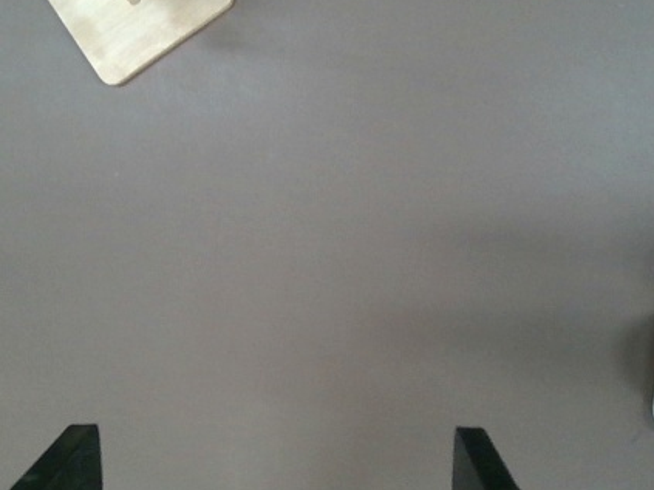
Which is closer: point column 73, row 487, point column 223, row 155?
Going with point column 73, row 487.
Report the depth value at point column 303, row 70.
The camera is 23.7 inches from point column 303, row 70.
If I'm looking through this camera, how far away is point column 334, row 153?
24.2 inches from the camera.
Not the pixel distance, the real one: how far is point column 334, row 153 from point column 197, row 296?
About 8.3 inches.
Estimate the real-world distance between point column 515, row 23 and point column 73, row 487.
Estimated: 22.9 inches.
I need to know: is point column 515, row 23 over 10 inches from the camera?
yes
Distance of point column 197, row 296 from the lens?
I'd estimate 25.3 inches.
What's the camera's distance to point column 224, row 6?
Estimated at 23.1 inches.
